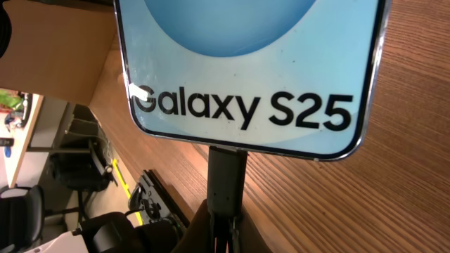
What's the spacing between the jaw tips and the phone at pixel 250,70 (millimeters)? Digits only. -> 62
